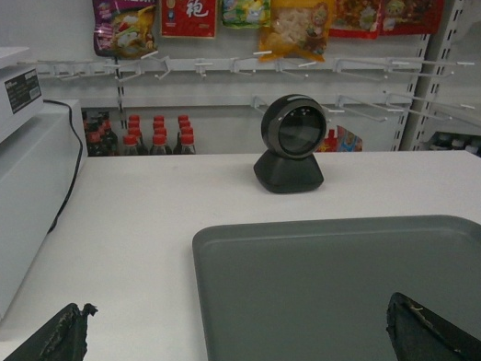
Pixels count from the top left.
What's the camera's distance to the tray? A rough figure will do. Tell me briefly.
36 cm, roughly.
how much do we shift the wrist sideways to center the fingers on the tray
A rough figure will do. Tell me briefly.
9 cm right.
